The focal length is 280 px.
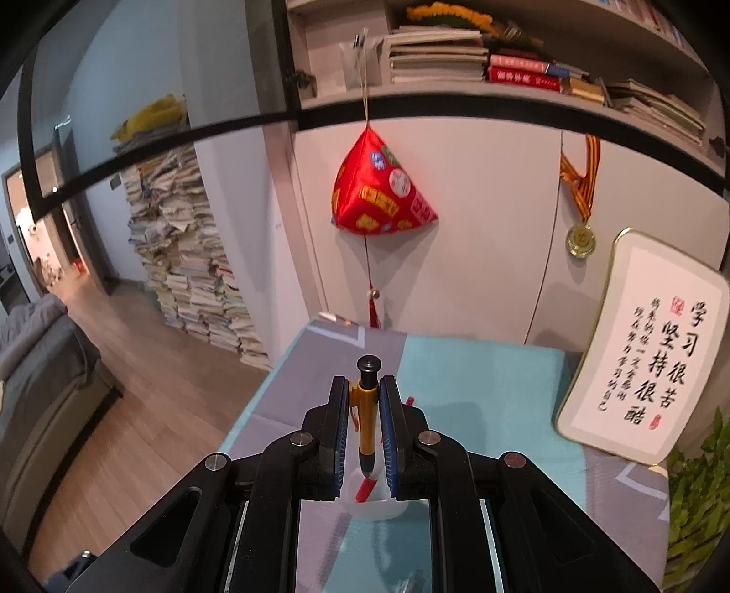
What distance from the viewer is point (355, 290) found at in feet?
2.270

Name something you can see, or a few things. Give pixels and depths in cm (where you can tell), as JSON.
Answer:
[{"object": "yellow pen", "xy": [365, 420], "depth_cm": 12.9}, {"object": "cup", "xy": [378, 503]}]

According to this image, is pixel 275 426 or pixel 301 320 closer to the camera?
pixel 275 426

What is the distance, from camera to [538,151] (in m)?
0.351

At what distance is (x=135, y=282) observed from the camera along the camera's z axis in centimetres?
207.3

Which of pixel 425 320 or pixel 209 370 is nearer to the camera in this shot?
pixel 425 320

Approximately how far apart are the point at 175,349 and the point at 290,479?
1.556 m

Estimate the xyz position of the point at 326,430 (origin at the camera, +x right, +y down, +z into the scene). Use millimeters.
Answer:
(-12, 38, 84)

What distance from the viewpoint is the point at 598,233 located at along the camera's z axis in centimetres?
37.8

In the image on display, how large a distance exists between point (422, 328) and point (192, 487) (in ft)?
2.180

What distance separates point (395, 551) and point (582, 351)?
634 millimetres

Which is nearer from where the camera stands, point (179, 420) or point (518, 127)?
point (518, 127)

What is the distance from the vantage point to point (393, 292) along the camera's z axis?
2.148 feet

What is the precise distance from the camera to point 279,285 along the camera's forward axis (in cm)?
68.7

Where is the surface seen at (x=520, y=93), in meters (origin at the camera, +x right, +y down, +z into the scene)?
(0.265, -0.367, 0.309)

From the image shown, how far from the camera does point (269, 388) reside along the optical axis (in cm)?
36.7

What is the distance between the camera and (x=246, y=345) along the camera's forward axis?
3.610 feet

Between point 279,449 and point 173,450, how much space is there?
44.16 inches
